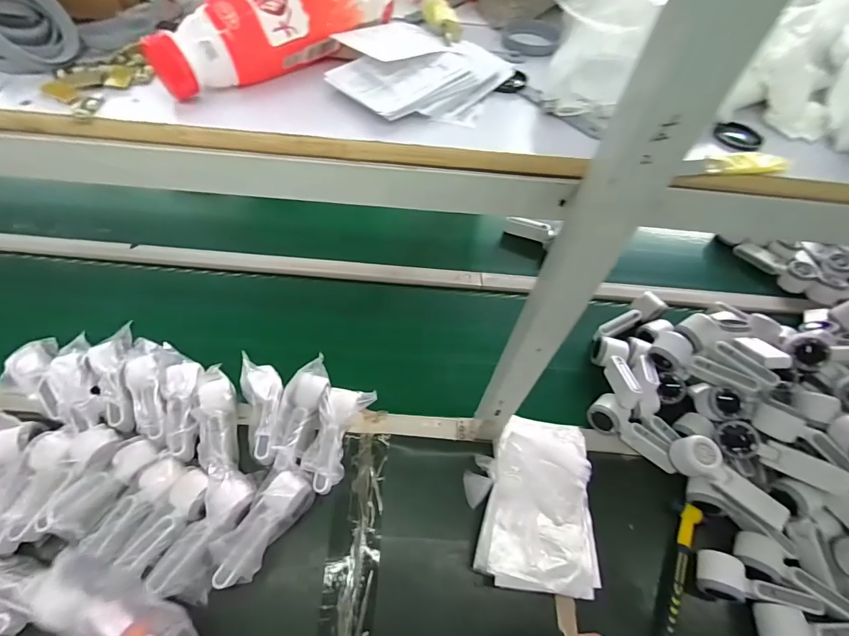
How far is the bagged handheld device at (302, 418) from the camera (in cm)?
70.0
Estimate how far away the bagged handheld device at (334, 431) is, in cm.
69.0
